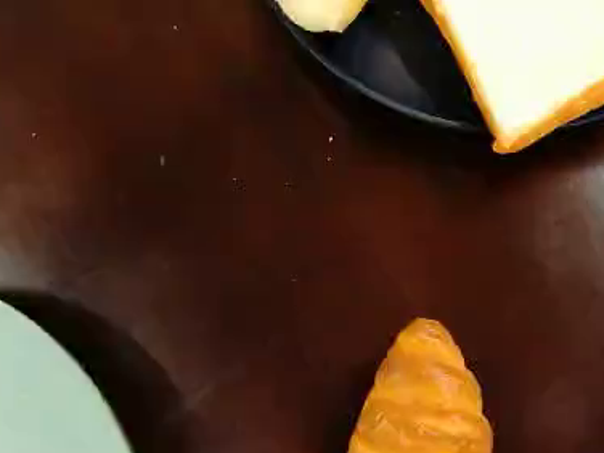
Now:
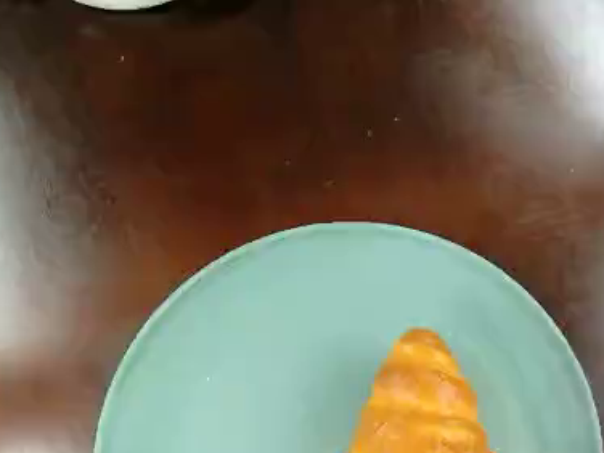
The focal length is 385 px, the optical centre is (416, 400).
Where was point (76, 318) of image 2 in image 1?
out of view
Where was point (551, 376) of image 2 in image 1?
[50, 371]
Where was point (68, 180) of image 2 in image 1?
out of view
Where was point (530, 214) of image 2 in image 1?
[7, 201]
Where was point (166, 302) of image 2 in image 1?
out of view
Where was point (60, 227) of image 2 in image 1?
out of view
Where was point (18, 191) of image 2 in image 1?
out of view
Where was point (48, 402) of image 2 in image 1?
out of view
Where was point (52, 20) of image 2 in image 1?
out of view
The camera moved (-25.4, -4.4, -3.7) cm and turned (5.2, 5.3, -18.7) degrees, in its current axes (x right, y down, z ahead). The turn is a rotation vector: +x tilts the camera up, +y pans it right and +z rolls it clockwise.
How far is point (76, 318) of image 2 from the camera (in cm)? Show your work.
Same point in image 1: out of view, so can't triangulate
Estimated depth ≈ 20.5 cm
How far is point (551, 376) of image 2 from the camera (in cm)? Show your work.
Same point in image 1: (50, 371)
Lens distortion: too large to triangulate
Estimated depth ≈ 20.6 cm
